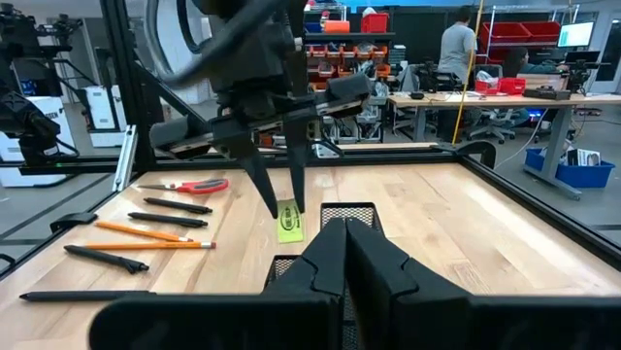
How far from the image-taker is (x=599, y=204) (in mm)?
2287

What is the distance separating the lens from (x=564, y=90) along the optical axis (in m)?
2.28

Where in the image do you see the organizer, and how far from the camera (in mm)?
[345, 208], 317 mm

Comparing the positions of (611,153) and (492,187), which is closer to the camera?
(492,187)

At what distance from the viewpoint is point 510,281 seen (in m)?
0.35

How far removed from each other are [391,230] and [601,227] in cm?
235.9

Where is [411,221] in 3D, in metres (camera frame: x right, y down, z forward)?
(0.156, 0.070, 0.483)

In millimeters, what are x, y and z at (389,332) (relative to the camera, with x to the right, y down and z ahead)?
(15, 30, 59)

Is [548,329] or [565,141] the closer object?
[548,329]

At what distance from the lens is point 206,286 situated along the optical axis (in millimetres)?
349

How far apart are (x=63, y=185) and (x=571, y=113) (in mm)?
4382

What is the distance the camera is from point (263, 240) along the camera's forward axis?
43.5 centimetres

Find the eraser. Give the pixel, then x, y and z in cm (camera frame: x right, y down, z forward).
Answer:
(289, 223), at (-1.8, 3.8, 25.5)

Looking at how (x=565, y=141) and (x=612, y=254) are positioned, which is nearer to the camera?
(x=612, y=254)

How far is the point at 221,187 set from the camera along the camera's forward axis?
0.60 metres

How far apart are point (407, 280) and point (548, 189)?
10.343 feet

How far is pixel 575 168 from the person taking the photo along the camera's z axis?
2.51m

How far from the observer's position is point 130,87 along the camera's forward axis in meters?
0.64

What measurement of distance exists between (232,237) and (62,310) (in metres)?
0.20
